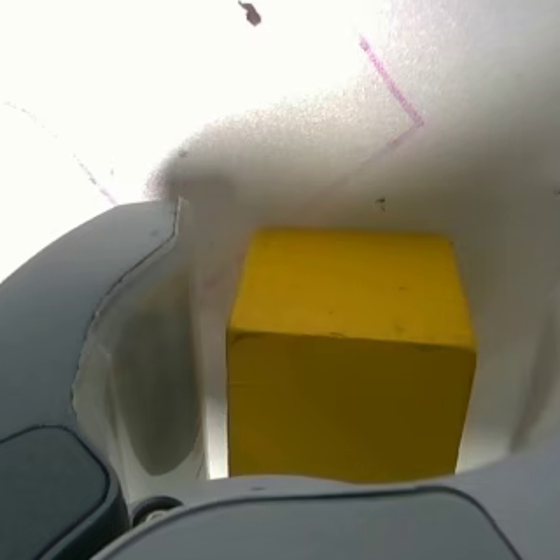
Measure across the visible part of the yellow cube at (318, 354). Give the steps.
True span: about 3.9 cm
Edges: (227, 351), (475, 361)
Span in pixels = sqrt((475 - 227)^2 + (361 - 351)^2) = 248 px
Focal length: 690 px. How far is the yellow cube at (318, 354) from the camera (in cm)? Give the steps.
Distance from the camera = focal length * true span / span in pixels = 690 * 3.9 / 248 = 10.9 cm
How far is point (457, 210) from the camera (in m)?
0.14
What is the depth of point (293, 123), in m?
0.13
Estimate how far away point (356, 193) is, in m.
0.14
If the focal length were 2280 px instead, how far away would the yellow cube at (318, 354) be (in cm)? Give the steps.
Distance from the camera = focal length * true span / span in pixels = 2280 * 3.9 / 248 = 35.9 cm
